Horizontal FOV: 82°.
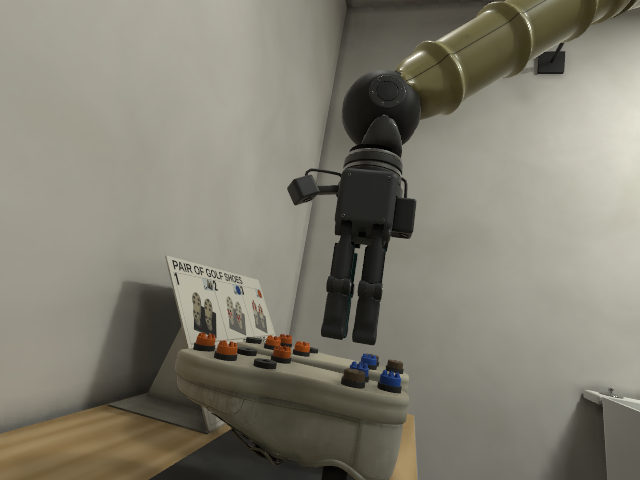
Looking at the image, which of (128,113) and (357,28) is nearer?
(128,113)

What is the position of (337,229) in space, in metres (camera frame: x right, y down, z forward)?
(0.017, -0.010, 0.354)

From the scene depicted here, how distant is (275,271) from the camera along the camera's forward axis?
1.360 meters

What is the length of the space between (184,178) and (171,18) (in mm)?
300

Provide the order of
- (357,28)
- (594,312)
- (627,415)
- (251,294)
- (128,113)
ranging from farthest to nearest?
(357,28)
(594,312)
(627,415)
(251,294)
(128,113)

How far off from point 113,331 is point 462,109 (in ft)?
5.202

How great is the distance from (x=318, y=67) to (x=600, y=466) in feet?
5.960

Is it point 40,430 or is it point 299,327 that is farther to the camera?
point 299,327

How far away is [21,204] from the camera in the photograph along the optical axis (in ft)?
1.549

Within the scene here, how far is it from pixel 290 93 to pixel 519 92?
1.018m

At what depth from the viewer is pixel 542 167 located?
1504 mm

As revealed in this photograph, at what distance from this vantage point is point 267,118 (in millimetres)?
1141

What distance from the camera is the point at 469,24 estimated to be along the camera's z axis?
401mm

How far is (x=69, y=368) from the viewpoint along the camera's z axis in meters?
0.569

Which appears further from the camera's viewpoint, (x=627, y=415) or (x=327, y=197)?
(x=327, y=197)

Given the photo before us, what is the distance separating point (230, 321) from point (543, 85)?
1622 mm

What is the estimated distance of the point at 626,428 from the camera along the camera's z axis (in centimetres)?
104.5

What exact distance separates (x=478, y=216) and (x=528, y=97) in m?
0.569

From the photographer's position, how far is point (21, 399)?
502mm

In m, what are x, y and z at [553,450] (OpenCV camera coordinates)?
(0.825, 0.743, 1.299)

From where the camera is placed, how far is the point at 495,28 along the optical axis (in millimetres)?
390

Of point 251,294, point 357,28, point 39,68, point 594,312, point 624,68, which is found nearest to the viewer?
point 39,68

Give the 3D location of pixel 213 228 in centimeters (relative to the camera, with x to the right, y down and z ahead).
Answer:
(-26.6, -2.9, 91.7)
